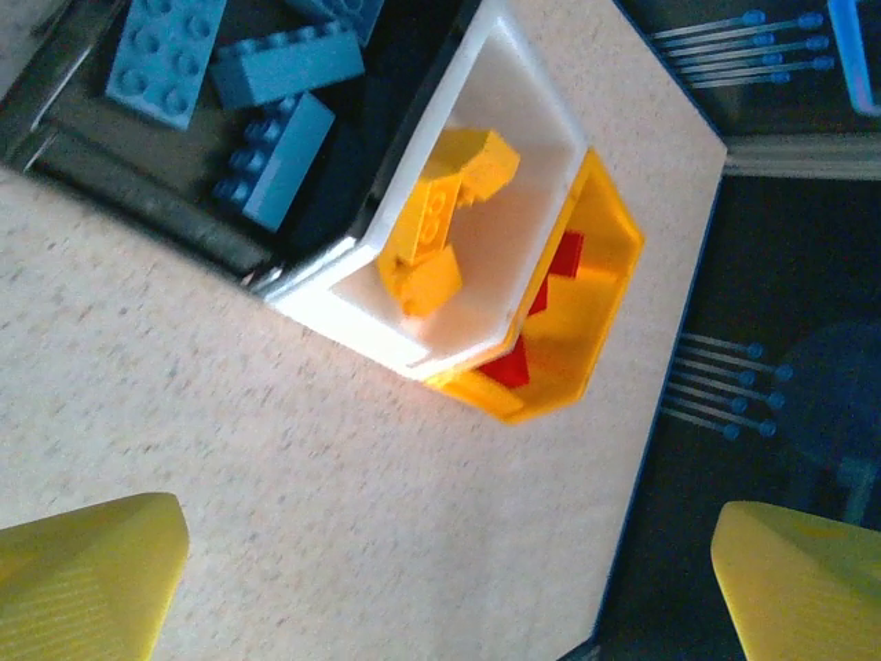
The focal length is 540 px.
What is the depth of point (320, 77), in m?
0.25
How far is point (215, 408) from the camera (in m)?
0.28
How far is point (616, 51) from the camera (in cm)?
47.5
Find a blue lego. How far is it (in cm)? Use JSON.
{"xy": [157, 75], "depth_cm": 21.2}
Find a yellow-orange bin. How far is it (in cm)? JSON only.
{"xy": [565, 336], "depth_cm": 42.6}
